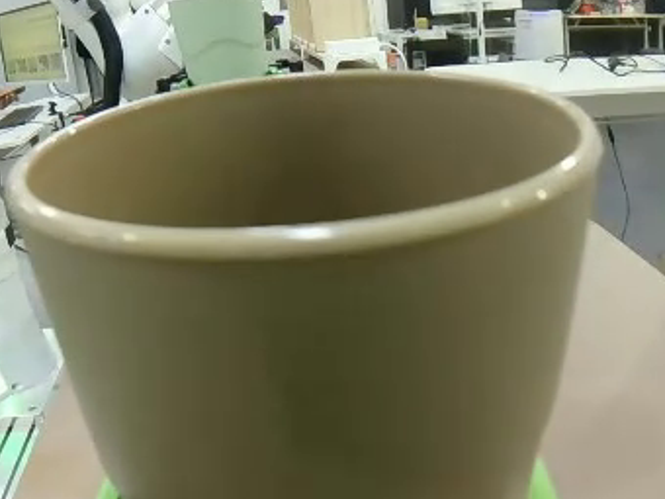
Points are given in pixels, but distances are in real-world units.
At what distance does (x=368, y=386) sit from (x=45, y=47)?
326.3 cm

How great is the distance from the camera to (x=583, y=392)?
0.515 meters

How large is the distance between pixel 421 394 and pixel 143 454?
34 mm

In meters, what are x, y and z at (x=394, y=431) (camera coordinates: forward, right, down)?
(0.072, 0.007, 0.019)

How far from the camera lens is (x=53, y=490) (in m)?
0.455

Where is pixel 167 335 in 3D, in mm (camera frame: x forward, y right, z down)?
(67, -16, 8)

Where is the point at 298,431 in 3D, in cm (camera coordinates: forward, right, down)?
(7.0, -0.3, 1.9)

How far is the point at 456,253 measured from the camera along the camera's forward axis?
6.4cm

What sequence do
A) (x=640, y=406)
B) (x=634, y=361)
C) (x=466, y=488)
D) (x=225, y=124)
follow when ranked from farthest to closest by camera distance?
(x=634, y=361) → (x=640, y=406) → (x=225, y=124) → (x=466, y=488)

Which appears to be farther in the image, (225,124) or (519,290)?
(225,124)

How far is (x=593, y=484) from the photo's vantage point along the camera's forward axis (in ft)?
1.370

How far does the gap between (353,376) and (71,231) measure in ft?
0.103

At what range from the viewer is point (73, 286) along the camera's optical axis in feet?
0.228

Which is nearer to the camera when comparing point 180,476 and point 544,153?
point 180,476

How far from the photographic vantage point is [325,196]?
13.1cm

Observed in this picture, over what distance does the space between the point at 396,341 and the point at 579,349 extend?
553 millimetres

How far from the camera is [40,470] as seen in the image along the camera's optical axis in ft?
1.570

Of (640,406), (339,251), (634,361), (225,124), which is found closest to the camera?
(339,251)

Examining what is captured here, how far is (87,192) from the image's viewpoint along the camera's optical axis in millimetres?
104

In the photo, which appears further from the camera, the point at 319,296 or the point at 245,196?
the point at 245,196

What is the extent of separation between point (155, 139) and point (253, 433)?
63 millimetres

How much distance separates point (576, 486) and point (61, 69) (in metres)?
3.065

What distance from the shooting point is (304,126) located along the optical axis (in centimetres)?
12.7
